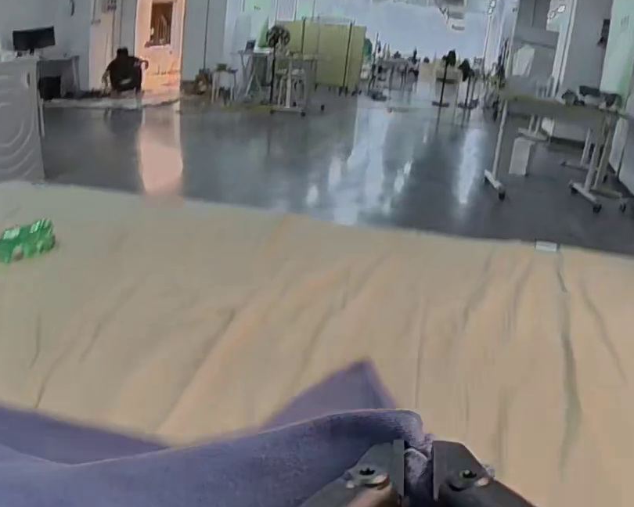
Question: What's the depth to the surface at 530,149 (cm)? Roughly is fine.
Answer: About 330 cm

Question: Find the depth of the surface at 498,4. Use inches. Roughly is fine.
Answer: About 227 in

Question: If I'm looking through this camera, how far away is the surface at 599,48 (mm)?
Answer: About 4344 mm

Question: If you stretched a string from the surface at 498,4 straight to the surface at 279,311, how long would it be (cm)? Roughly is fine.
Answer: About 701 cm

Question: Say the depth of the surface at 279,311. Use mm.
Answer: About 654 mm

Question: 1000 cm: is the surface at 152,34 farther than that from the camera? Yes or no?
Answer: No

